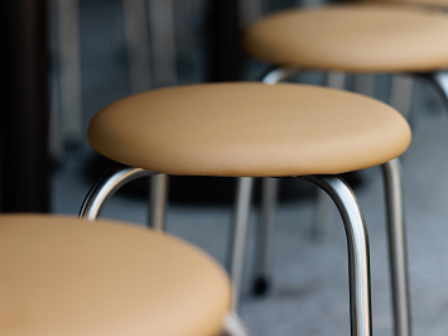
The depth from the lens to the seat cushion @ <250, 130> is 1.59 m.
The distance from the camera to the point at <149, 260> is 1.35 m.
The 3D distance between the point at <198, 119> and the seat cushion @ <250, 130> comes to 0.07 m.
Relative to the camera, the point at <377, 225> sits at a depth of 2.40 m.
